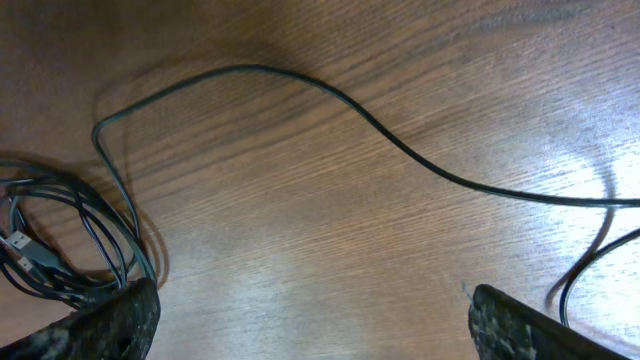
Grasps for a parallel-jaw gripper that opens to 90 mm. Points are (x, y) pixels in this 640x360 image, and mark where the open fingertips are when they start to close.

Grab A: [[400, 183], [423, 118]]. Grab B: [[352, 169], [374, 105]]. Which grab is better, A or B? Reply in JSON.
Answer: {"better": "A", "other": "misses"}

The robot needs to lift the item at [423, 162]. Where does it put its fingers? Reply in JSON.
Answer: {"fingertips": [[409, 175], [432, 133]]}

